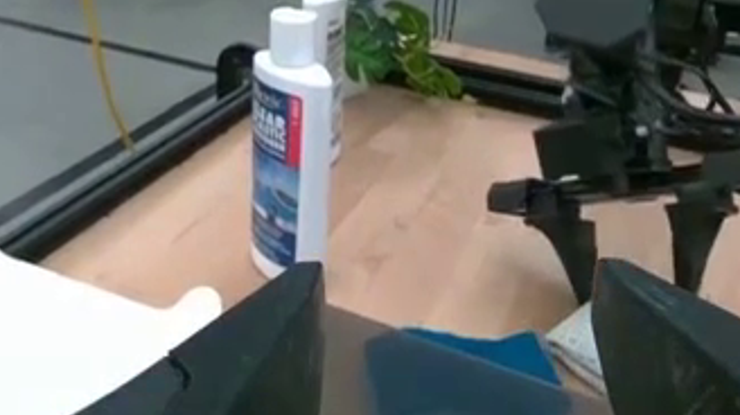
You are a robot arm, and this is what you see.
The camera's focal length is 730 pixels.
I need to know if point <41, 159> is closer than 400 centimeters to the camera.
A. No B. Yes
B
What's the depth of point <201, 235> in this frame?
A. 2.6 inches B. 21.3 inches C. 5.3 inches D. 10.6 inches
B
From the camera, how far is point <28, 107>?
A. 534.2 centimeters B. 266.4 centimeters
B
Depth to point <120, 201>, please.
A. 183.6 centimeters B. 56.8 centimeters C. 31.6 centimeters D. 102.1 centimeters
B
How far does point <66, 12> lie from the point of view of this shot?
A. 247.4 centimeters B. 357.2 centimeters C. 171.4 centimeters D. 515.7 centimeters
B
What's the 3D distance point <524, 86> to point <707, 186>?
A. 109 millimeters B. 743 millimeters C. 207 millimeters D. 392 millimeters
D
